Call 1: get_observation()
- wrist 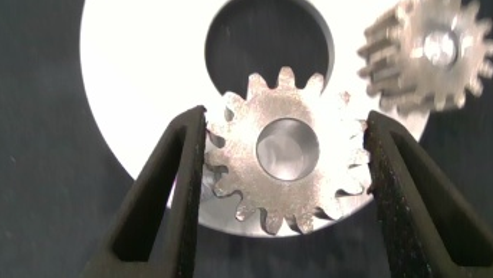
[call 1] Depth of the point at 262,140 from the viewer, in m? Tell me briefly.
0.119 m from the camera.
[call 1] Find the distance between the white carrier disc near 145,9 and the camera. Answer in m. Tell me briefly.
Looks like 0.165 m.
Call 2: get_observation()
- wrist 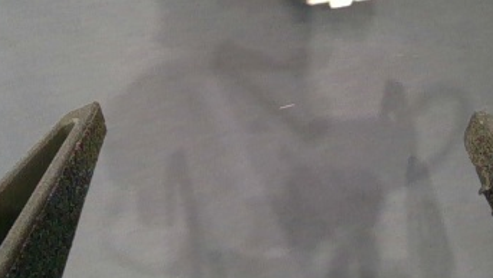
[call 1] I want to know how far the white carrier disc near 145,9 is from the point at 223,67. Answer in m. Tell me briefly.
Estimated: 0.035 m.
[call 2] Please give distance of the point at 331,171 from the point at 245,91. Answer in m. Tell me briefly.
Around 0.053 m, point to point.
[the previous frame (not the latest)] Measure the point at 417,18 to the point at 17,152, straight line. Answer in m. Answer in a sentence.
The distance is about 0.142 m.
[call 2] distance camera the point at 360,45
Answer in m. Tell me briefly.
0.190 m.
